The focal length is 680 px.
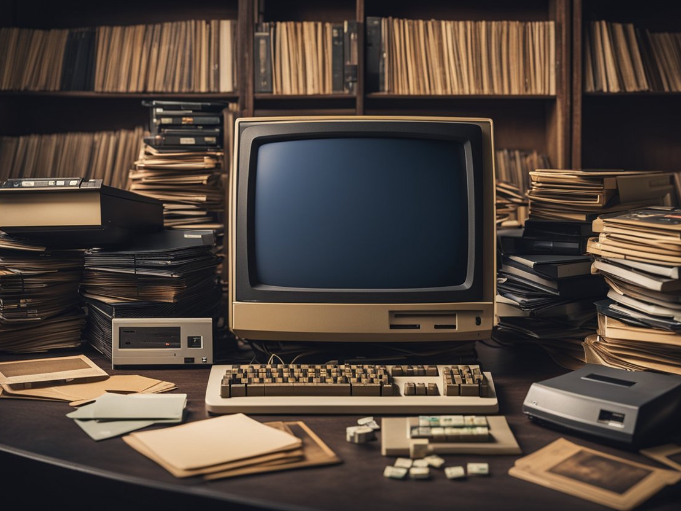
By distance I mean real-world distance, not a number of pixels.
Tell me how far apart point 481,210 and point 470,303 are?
18 cm

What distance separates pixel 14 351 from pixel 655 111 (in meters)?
2.61

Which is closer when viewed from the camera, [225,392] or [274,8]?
[225,392]

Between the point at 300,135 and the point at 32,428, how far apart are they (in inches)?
26.9

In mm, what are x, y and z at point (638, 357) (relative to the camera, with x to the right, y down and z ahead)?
(524, 179, 1188)

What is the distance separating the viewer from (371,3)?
2.76m

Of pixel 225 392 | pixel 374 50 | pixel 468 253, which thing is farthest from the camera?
pixel 374 50

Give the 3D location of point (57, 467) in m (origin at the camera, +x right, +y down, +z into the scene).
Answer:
(-0.36, 0.27, 0.88)

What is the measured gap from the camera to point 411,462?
0.87m

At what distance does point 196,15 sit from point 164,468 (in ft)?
7.94

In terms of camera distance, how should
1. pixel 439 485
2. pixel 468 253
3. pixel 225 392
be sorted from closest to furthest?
pixel 439 485
pixel 225 392
pixel 468 253

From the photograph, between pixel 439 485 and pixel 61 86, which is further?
pixel 61 86

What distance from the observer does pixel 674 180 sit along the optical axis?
270 cm

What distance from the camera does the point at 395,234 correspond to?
130cm

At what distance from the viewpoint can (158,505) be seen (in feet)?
2.67

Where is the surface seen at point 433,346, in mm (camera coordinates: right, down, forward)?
(192, 188, 1403)

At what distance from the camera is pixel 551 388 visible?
1004 millimetres

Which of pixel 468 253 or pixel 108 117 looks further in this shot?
pixel 108 117

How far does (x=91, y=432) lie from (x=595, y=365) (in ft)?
2.61

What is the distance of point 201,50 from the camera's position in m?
2.64

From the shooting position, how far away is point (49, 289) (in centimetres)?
149

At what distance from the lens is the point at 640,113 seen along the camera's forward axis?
9.43 ft

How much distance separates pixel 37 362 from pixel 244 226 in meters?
0.50
